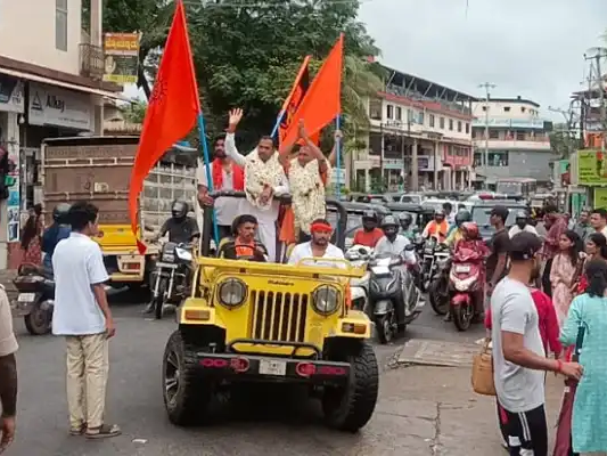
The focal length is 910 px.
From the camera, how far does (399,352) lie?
35.5 feet

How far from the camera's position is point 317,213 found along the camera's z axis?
8.72 metres

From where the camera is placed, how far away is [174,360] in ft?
23.2

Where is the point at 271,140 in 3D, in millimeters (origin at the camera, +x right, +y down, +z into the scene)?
(-302, -825, 8647)

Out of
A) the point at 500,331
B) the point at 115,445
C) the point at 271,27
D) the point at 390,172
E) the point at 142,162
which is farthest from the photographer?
the point at 390,172

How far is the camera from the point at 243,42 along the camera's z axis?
28.0m

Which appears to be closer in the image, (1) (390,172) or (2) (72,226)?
(2) (72,226)

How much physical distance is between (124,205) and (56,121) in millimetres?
6560

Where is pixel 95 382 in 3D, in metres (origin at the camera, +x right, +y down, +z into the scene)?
(-1.54, 1.14, 6.76)

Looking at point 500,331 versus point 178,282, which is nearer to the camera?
point 500,331

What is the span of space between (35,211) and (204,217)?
7.29 m

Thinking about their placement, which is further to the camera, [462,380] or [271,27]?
[271,27]

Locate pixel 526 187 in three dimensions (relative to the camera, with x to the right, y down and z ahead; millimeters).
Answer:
(17904, -3243, 73329)

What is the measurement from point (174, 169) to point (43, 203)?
2.95 m

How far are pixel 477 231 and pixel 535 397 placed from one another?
8.33m

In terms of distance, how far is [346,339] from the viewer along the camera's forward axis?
6.86m

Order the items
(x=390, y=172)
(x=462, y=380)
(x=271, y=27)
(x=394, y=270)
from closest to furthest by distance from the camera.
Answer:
1. (x=462, y=380)
2. (x=394, y=270)
3. (x=271, y=27)
4. (x=390, y=172)

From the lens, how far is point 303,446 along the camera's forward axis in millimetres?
6777

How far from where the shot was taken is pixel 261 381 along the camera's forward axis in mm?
6651

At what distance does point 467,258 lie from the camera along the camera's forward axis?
1289 centimetres

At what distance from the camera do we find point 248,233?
7.77 metres

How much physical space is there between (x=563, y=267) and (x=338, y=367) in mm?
4396

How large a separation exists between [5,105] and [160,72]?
1076 cm
